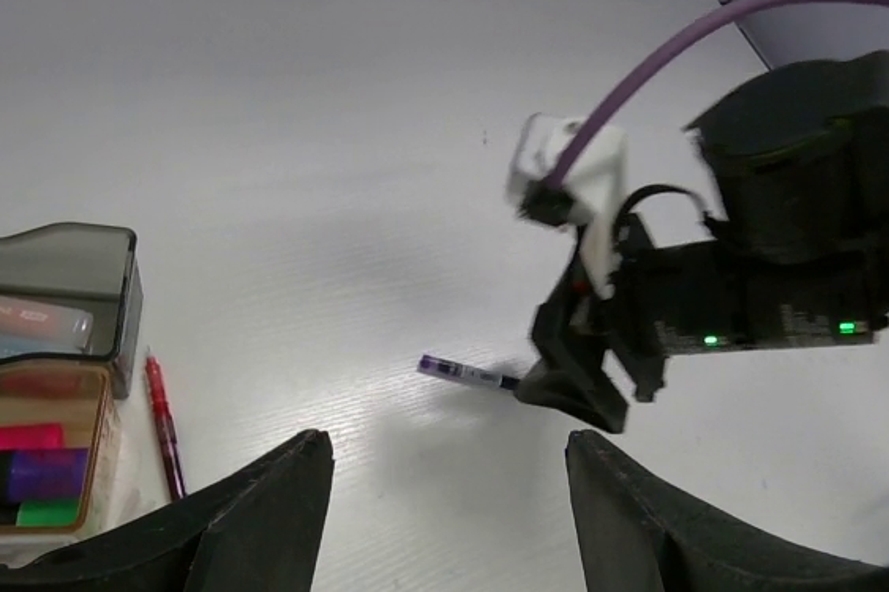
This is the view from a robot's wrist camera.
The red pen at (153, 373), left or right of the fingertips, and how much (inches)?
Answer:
7.1 inches left.
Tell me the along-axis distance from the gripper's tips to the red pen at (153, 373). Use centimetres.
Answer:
14.6 centimetres.
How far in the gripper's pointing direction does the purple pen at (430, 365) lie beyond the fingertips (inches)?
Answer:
7.5 inches.
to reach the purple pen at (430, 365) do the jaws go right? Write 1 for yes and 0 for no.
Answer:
0
